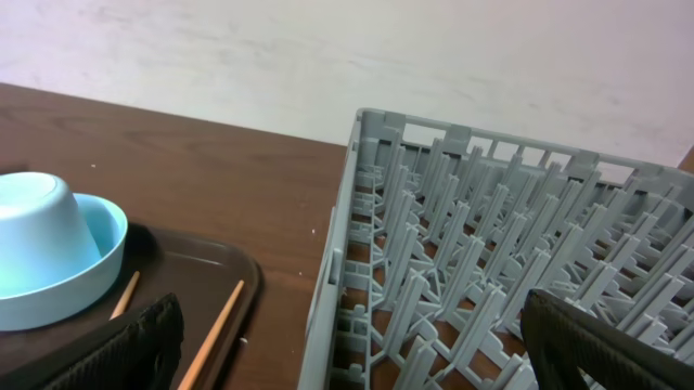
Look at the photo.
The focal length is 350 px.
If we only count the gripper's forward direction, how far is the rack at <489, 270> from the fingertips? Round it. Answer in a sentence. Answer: Looking down the gripper's axis, the fingertips are behind the rack at <489, 270> by 9 inches.
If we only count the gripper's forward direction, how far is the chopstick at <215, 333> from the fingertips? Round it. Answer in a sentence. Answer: Looking down the gripper's axis, the fingertips are behind the chopstick at <215, 333> by 5 inches.
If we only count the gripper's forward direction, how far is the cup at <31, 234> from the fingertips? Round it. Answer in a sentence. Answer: Looking down the gripper's axis, the fingertips are behind the cup at <31, 234> by 5 inches.
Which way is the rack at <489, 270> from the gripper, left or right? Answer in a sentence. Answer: The side of the gripper that the rack at <489, 270> is on is the right.
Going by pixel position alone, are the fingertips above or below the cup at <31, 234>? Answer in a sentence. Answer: In the picture, the fingertips are below the cup at <31, 234>.
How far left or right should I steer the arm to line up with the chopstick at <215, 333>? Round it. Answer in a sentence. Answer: The left/right gap between the gripper fingers and the chopstick at <215, 333> measures 4 inches to the left.
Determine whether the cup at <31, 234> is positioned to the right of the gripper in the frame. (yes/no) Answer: No
